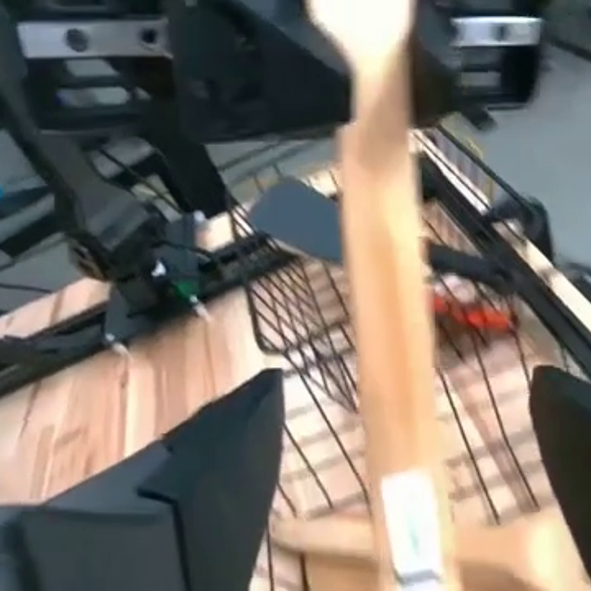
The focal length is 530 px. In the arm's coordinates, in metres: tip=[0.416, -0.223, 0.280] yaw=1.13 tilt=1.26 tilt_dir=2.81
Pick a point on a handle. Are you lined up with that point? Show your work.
Handle: pixel (381, 329)
Going straight down, the gripper lands: below the picture
Gap right in the picture ≈ -0.008 m
Gap up in the picture ≈ 0.025 m
Picture right, in the arm's axes = (cos(yaw), sin(yaw)) = (cos(1.13), sin(1.13)) = (0.427, 0.904)
Picture up, in the arm's axes = (-sin(yaw), cos(yaw)) = (-0.904, 0.427)
Move = gap right × picture right + gap up × picture up = -0.008 × (0.427, 0.904) + 0.025 × (-0.904, 0.427) = (-0.026, 0.003) m
Goal = tip + move = (0.416, -0.223) + (-0.026, 0.003) = (0.390, -0.220) m
Length of the move = √((-0.026)² + 0.003²) = 0.026 m
Lined up (within 0.02 m)? 0.026 ≥ 0.02, so no
